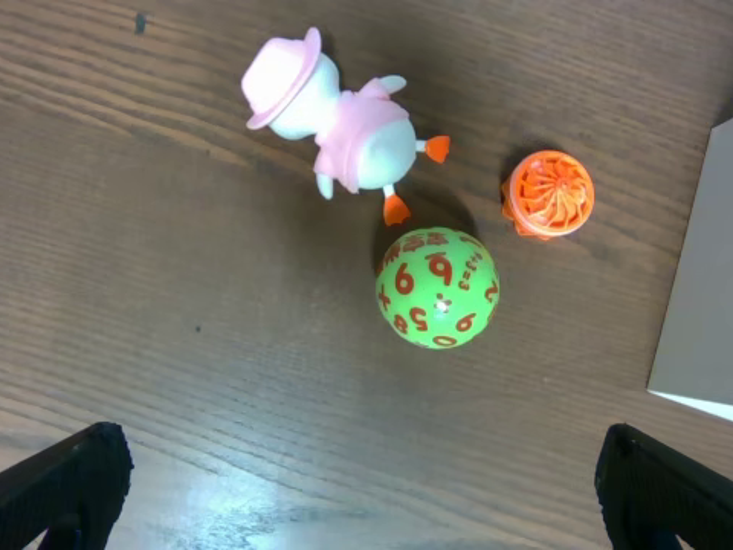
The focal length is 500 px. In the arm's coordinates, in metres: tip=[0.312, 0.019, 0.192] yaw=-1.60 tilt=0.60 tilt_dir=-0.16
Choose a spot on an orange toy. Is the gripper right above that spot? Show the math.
Orange toy: at (550, 193)
Going straight down, the gripper lands at: (320, 379)
Offset right in the image ≈ 0.132 m
Offset up in the image ≈ 0.111 m
Image right, in the arm's axes = (cos(yaw), sin(yaw)) = (cos(-1.60), sin(-1.60)) = (-0.029, -1.000)
Image up, in the arm's axes = (-sin(yaw), cos(yaw)) = (1.000, -0.029)
Move = offset right × image right + offset up × image up = 0.132 × (-0.029, -1.000) + 0.111 × (1.000, -0.029) = (0.107, -0.135) m
Target = tip + move = (0.312, 0.019) + (0.107, -0.135) = (0.419, -0.116) m
Distance to move = √(0.107² + (-0.135)²) = 0.172 m
Lined up (within 0.02 m)? 0.172 ≥ 0.02, so no
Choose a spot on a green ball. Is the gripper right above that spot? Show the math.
Green ball: at (437, 284)
Going straight down, the gripper lands at: (320, 379)
Offset right in the image ≈ 0.054 m
Offset up in the image ≈ 0.050 m
Image right, in the arm's axes = (cos(yaw), sin(yaw)) = (cos(-1.60), sin(-1.60)) = (-0.029, -1.000)
Image up, in the arm's axes = (-sin(yaw), cos(yaw)) = (1.000, -0.029)
Move = offset right × image right + offset up × image up = 0.054 × (-0.029, -1.000) + 0.050 × (1.000, -0.029) = (0.048, -0.055) m
Target = tip + move = (0.312, 0.019) + (0.048, -0.055) = (0.360, -0.036) m
Distance to move = √(0.048² + (-0.055)²) = 0.073 m
Lined up (within 0.02 m)? 0.073 ≥ 0.02, so no
